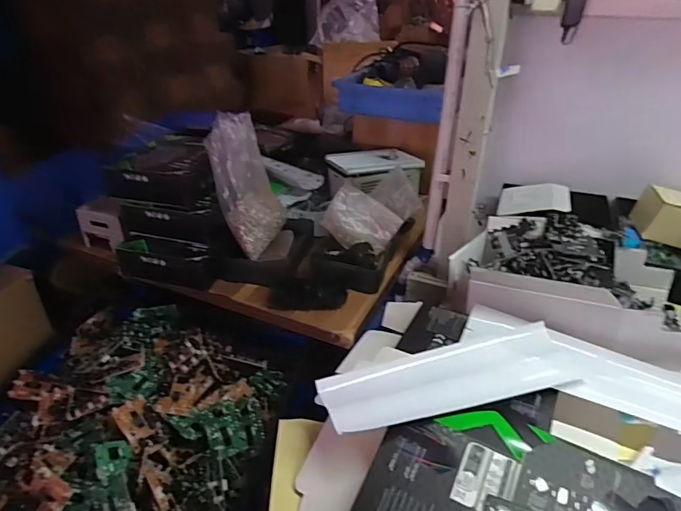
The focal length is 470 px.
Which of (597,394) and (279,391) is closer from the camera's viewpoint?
(597,394)

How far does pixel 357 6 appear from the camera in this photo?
5.063 ft

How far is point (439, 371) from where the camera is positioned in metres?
0.521

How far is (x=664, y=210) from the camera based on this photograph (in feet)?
2.487

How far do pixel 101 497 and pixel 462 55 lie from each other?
0.695 metres

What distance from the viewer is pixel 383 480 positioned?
0.436 metres

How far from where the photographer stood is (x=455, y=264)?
67.8cm

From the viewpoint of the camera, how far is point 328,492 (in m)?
0.460

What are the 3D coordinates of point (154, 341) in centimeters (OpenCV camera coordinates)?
(-31.4, 14.4, 78.6)

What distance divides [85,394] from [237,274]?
0.924ft

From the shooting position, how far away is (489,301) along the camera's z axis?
60.0 centimetres

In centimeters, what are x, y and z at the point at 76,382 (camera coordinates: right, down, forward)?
(-39.1, 18.8, 68.8)

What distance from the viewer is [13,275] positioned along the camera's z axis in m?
0.811

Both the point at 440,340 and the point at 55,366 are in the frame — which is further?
the point at 55,366

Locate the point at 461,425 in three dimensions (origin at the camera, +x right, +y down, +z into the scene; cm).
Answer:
(11.9, 16.7, 46.7)

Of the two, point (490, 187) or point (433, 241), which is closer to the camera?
point (433, 241)

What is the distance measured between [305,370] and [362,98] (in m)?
0.548

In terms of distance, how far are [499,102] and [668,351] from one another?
48.9cm

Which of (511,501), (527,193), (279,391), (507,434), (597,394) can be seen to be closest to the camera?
(511,501)

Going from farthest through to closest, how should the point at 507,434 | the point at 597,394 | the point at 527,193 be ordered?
1. the point at 527,193
2. the point at 597,394
3. the point at 507,434

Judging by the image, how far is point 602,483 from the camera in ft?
1.380

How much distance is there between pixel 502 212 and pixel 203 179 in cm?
51.9

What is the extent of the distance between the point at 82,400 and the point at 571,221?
2.481 ft
